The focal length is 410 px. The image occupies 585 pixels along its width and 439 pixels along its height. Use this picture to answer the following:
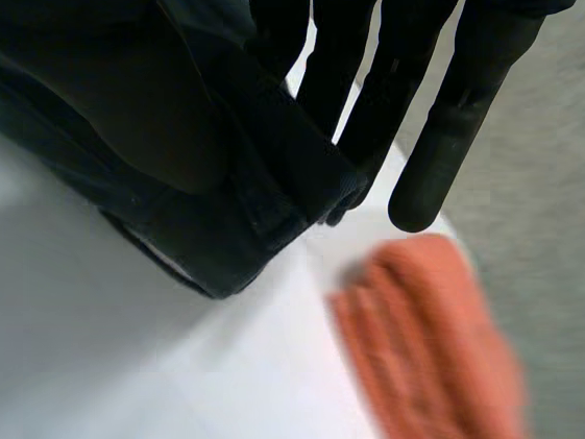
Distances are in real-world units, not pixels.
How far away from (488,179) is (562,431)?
46.9cm

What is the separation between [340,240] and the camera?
35.4 centimetres

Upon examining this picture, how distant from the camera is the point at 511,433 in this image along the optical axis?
0.257 meters

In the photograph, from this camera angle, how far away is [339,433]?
0.245 metres

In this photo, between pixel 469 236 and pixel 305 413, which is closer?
pixel 305 413

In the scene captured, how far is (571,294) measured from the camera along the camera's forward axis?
622mm

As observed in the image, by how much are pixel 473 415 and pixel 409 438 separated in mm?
44

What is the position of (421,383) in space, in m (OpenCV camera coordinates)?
(0.084, 0.106, 0.267)

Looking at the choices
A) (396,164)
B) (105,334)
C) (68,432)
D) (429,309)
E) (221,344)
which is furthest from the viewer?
(396,164)

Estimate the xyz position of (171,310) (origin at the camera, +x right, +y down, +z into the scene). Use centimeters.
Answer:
(-5.9, 4.4, 19.8)

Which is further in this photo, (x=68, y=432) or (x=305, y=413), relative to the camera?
(x=305, y=413)

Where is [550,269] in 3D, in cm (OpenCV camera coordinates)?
(38.9, 7.6, 62.2)

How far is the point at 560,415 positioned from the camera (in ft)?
2.300

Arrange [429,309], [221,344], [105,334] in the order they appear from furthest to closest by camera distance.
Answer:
[429,309] → [221,344] → [105,334]

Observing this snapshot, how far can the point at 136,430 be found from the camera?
0.528 feet

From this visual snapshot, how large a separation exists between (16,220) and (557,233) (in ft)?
2.171

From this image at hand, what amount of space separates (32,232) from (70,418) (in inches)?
2.95

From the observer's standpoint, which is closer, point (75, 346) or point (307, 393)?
point (75, 346)

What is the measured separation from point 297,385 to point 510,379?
0.231m

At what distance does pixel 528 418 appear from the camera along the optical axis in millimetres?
727

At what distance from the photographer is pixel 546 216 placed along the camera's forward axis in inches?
23.50

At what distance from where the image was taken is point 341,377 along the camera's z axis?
0.885 ft

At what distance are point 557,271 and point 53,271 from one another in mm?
674
